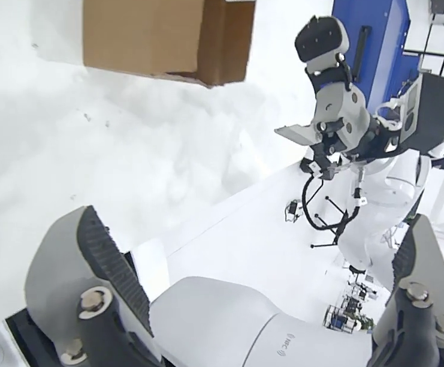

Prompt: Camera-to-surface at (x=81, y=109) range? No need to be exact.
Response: 0.28 m.

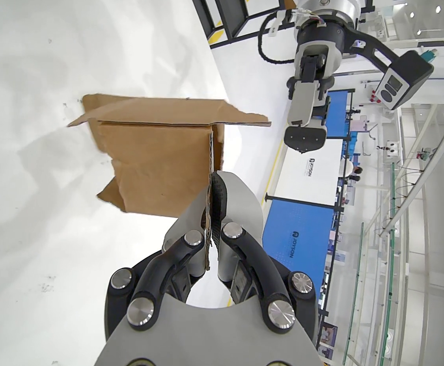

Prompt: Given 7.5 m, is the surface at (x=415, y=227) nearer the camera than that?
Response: Yes.

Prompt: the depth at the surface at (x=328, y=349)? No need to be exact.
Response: 3.19 m.

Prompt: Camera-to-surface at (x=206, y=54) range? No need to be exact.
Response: 0.46 m.

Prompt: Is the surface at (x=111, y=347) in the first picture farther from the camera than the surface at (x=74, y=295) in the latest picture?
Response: No.

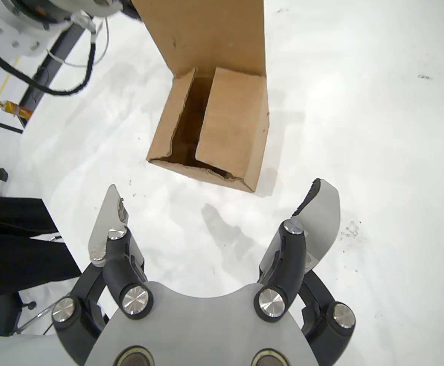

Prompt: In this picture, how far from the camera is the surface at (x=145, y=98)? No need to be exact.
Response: 0.27 m.

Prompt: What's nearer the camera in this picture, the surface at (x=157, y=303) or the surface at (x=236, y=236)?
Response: The surface at (x=157, y=303).

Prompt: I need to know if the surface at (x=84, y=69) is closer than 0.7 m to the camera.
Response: Yes.

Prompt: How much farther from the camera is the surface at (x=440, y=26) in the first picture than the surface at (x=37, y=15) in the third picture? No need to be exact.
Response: 5.35 m.

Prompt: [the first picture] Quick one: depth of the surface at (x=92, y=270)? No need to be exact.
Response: 0.08 m.

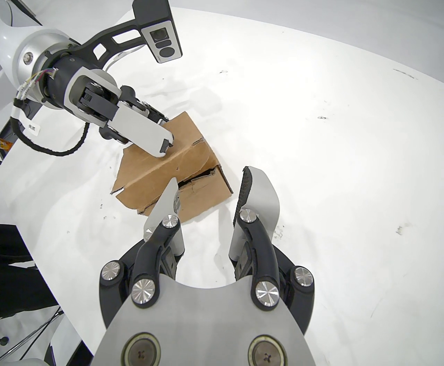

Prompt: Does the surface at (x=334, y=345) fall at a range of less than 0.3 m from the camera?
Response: Yes.

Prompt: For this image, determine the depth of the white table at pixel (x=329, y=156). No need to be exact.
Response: 0.20 m.

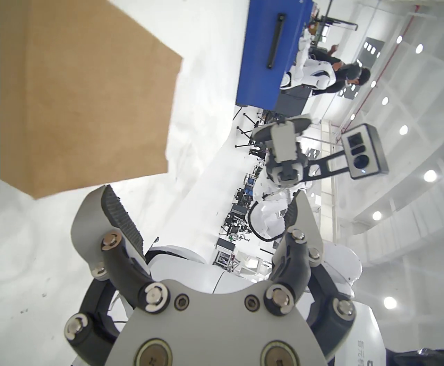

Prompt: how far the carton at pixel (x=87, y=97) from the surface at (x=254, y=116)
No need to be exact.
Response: 4.54 m.

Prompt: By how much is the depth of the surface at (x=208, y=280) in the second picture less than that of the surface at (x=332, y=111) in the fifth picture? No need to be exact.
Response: 4.21 m.

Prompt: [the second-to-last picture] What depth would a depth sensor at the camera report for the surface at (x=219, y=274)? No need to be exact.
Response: 0.20 m.

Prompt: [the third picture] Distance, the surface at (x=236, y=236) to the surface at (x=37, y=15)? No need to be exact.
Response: 0.26 m.

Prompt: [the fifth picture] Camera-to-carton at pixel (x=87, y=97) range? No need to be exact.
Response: 0.13 m.

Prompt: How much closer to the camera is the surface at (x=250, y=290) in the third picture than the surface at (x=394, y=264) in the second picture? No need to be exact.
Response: 3.31 m.

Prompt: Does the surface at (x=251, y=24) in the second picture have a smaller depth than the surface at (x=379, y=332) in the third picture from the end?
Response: No.

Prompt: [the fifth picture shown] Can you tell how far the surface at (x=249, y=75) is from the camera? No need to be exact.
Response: 0.55 m.

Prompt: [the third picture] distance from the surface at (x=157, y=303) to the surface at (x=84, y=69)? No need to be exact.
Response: 0.45 m.

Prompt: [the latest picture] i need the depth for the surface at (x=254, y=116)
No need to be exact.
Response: 4.19 m.

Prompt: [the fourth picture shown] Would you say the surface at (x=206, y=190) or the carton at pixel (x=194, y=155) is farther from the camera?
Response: The surface at (x=206, y=190).

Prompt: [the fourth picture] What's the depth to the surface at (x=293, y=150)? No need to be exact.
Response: 0.22 m.

